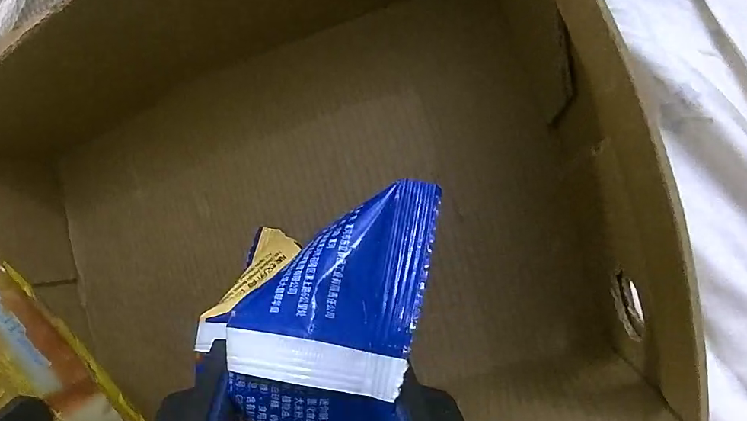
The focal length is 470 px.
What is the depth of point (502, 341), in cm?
17.4
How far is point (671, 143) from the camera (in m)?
0.158
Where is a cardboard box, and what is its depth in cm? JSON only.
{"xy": [391, 10], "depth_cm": 19.6}
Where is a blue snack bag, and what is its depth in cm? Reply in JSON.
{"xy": [318, 340], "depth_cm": 9.5}
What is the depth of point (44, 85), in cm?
17.9
